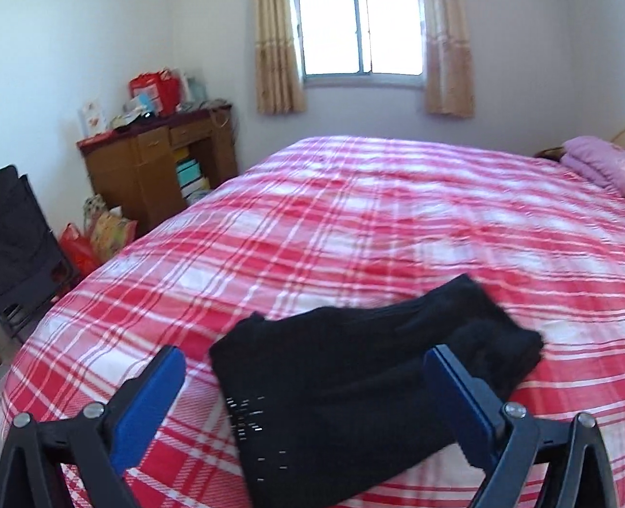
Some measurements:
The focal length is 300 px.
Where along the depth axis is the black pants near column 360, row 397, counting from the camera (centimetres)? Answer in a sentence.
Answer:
That's 20.3cm.
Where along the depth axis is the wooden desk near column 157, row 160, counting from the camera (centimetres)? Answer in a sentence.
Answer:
That's 152.8cm.
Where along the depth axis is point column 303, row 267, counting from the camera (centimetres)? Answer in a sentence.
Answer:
That's 40.3cm.
